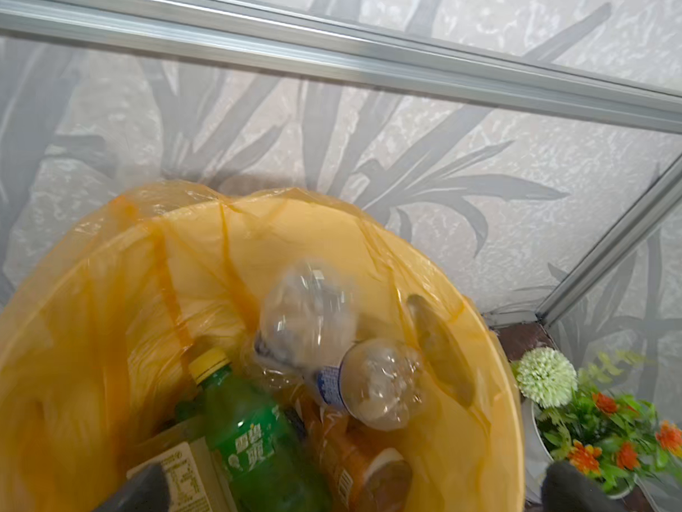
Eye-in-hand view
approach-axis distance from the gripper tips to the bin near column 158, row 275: 17.2 cm.
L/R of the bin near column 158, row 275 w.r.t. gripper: Left.
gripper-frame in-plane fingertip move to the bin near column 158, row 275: Left 13.3 cm, down 3.2 cm.
